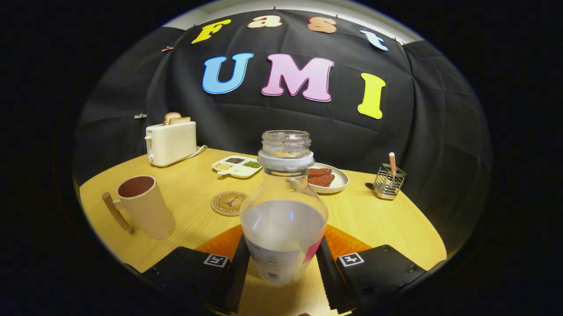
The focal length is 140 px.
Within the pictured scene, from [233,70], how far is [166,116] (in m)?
0.45

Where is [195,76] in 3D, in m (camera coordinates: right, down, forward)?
(-0.550, -0.616, 0.591)

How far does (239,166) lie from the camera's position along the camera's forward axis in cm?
45.7

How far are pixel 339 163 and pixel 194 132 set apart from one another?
2.342 feet

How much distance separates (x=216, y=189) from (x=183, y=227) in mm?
152

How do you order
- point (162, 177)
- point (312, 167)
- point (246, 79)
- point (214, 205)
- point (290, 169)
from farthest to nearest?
point (246, 79) → point (312, 167) → point (162, 177) → point (214, 205) → point (290, 169)

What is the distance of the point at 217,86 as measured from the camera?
61.8 cm

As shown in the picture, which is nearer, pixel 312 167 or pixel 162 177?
pixel 162 177

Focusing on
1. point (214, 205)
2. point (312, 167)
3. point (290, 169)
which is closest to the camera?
point (290, 169)

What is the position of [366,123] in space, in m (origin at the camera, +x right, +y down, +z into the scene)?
(0.421, -0.240, 0.637)

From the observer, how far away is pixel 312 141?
691 mm

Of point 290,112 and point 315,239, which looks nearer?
point 315,239

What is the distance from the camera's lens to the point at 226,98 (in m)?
0.64

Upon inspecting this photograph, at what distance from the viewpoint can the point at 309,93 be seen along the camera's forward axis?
613mm

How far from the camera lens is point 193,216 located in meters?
0.22

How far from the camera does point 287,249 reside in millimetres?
78

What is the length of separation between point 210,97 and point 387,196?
0.95 metres

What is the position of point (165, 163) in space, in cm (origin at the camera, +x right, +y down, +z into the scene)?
(-42.7, -0.3, 38.4)

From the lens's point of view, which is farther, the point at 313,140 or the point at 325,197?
the point at 313,140

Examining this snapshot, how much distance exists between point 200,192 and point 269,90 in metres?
0.60

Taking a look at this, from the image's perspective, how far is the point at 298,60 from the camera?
55.4cm

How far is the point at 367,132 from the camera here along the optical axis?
65.1 centimetres

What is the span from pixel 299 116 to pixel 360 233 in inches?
23.80
